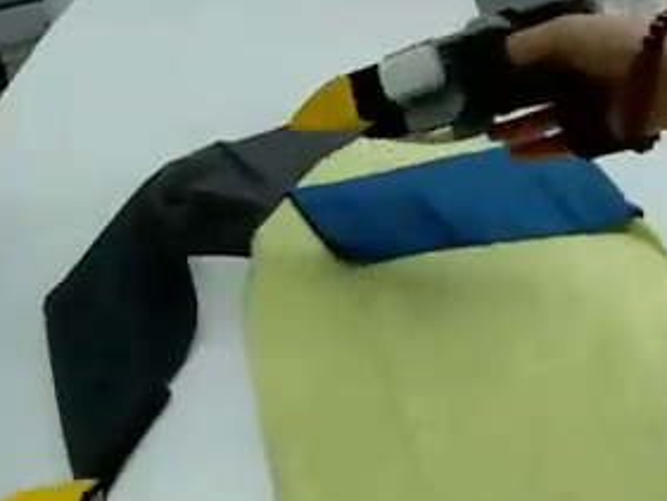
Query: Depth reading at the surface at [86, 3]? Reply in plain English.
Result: Judging by eye, the surface at [86, 3] is 0.758 m from the camera.
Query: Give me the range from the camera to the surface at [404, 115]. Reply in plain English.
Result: The distance from the camera to the surface at [404, 115] is 0.274 m.
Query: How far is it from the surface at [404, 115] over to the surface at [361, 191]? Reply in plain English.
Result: The straight-line distance between the surface at [404, 115] and the surface at [361, 191] is 0.117 m.
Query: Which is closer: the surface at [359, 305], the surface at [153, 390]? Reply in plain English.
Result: Of the surface at [153, 390] and the surface at [359, 305], the one nearer the lens is the surface at [153, 390].
